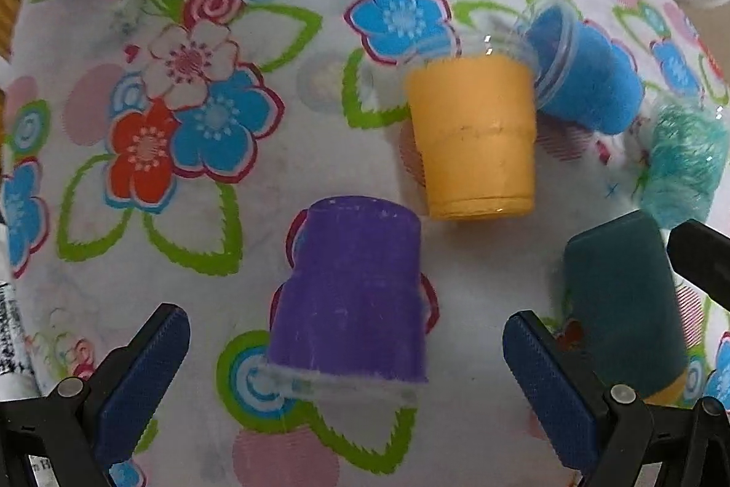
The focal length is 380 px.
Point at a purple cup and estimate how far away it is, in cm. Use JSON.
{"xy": [353, 293], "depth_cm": 13.8}
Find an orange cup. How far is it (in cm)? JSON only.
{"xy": [475, 133], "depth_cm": 15.5}
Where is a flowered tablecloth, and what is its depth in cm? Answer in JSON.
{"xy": [193, 152], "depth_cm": 21.0}
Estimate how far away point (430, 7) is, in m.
0.244
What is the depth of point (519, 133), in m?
0.157
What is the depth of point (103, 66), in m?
0.227
